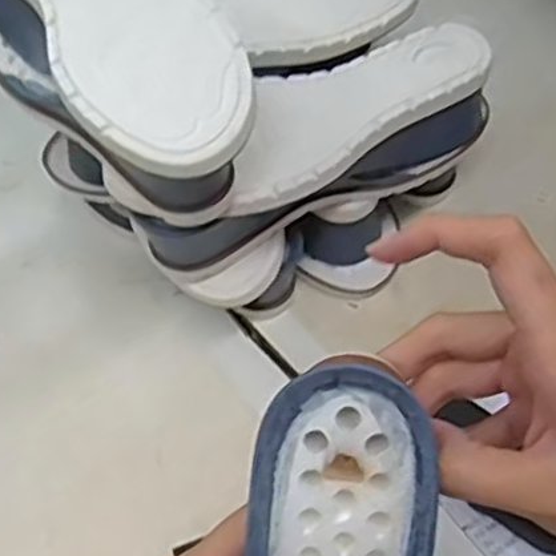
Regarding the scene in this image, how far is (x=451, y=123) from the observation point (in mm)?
519

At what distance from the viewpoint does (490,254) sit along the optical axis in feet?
0.90

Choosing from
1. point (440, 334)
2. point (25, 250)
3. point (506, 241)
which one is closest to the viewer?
point (506, 241)

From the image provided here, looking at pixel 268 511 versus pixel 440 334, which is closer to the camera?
pixel 268 511

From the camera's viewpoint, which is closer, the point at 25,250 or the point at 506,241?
the point at 506,241

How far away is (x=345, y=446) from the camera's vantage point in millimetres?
281

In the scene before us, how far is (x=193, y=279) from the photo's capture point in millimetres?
515

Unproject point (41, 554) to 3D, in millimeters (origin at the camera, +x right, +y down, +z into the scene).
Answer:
(-137, 160, 477)

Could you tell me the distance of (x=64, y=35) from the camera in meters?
0.42

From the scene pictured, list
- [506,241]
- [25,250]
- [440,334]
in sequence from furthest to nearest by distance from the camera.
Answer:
[25,250] > [440,334] > [506,241]

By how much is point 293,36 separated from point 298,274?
0.15 meters

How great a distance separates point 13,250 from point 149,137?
25.8 centimetres

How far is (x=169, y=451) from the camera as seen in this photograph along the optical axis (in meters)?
0.51

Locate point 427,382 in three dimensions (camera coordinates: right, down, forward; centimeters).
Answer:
(5.9, 4.1, 32.4)

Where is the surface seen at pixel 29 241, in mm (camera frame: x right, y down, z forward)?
(-179, -26, 606)

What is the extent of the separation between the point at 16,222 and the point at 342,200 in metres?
0.25

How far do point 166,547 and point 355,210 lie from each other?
9.38 inches

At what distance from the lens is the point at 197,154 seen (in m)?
0.38

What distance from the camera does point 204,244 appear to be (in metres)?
0.50

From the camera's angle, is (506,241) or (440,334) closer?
(506,241)

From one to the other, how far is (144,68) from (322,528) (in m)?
0.24

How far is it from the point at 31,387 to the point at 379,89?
28.6cm

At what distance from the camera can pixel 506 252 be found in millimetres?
272
